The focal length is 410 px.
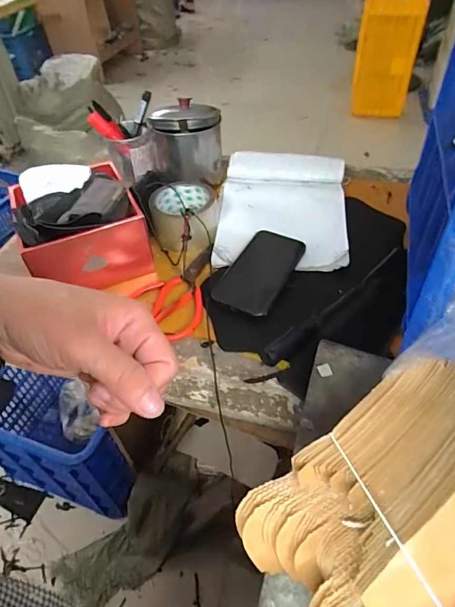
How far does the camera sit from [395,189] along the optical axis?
2.313ft

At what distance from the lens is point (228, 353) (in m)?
0.491

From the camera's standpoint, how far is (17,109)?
7.317 feet

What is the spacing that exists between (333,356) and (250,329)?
0.124m

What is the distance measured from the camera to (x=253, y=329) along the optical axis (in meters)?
0.496

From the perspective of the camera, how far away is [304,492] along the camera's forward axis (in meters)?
0.283

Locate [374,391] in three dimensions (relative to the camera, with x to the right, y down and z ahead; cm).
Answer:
(11.1, 6.6, 30.9)

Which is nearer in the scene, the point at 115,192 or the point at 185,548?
the point at 115,192

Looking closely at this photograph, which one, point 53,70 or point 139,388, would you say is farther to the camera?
point 53,70

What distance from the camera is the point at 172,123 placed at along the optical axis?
625 millimetres

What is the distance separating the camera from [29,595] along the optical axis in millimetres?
297

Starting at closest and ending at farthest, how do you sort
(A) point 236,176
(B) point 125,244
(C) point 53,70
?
(B) point 125,244, (A) point 236,176, (C) point 53,70

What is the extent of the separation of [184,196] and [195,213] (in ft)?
0.277

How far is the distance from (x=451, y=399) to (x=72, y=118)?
7.451 ft

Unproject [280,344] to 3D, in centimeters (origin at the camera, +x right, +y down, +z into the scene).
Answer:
(6.0, 4.7, 46.3)

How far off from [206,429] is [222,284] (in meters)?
0.481

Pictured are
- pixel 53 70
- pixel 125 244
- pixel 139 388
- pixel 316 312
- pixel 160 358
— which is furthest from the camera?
pixel 53 70

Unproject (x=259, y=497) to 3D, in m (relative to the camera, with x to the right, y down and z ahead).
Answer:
(0.022, 0.135, 0.286)

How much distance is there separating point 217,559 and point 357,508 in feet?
2.679

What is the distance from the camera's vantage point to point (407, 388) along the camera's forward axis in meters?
0.304

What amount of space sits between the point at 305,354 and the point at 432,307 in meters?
0.193

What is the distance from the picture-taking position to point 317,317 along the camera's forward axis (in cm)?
49.1
